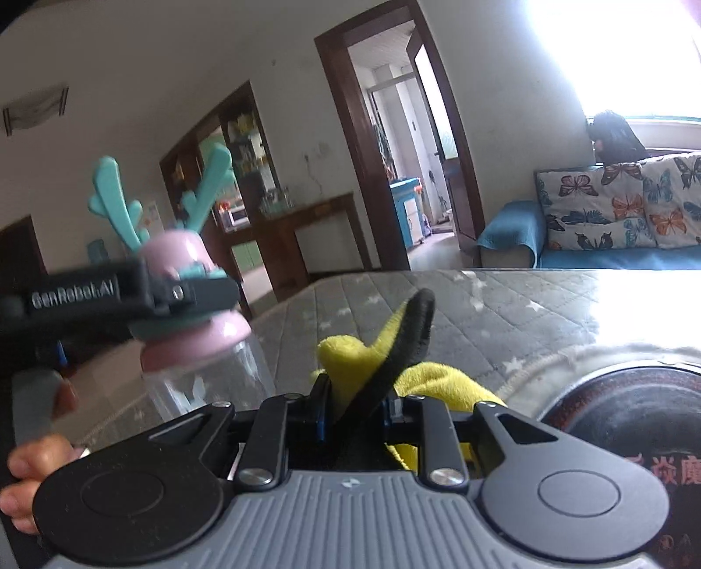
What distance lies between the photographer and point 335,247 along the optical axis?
2727mm

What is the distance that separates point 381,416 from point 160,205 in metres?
4.670

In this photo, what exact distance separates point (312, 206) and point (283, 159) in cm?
97.4

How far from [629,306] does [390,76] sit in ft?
14.478

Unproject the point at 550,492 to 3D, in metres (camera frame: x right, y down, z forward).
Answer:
(0.037, 0.035, 0.045)

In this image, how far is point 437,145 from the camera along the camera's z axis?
262.8cm

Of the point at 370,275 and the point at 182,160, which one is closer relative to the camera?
the point at 370,275

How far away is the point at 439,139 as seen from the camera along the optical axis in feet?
8.361

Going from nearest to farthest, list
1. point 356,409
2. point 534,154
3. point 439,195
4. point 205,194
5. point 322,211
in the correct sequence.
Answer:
point 356,409 → point 205,194 → point 534,154 → point 322,211 → point 439,195

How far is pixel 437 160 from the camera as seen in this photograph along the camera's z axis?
3708 millimetres

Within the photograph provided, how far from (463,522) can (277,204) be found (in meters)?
2.724

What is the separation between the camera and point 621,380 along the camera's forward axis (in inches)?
7.40

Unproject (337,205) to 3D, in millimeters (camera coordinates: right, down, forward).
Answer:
(-83, -706, 2287)

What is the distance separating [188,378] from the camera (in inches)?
5.53

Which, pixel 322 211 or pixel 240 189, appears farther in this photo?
pixel 240 189

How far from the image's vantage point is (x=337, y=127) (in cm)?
224.7

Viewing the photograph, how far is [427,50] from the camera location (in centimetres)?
159.0
